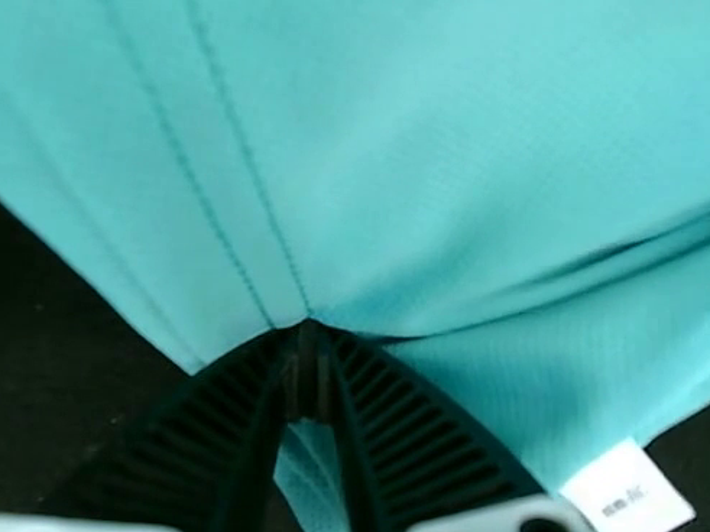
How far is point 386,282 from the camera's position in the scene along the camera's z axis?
0.125 meters

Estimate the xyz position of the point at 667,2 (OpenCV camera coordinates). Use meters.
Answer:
(0.048, -0.040, 0.098)

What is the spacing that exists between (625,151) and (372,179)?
1.75 inches

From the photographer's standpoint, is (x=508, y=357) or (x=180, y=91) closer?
(x=180, y=91)

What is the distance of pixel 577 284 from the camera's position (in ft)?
0.444

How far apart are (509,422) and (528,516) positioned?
6.5cm

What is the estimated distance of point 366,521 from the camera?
0.302 ft

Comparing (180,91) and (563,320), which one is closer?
(180,91)

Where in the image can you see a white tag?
(625, 500)

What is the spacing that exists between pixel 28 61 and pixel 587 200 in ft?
0.302

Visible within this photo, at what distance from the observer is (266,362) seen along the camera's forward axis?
0.371 feet

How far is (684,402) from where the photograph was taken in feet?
0.501

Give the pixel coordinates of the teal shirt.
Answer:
(467, 142)

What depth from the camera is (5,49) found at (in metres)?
0.087

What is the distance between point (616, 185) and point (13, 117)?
98 mm

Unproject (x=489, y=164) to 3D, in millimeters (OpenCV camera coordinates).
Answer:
(23, -17, 110)

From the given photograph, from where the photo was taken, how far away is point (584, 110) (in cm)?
10.6

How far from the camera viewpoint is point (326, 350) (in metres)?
0.117
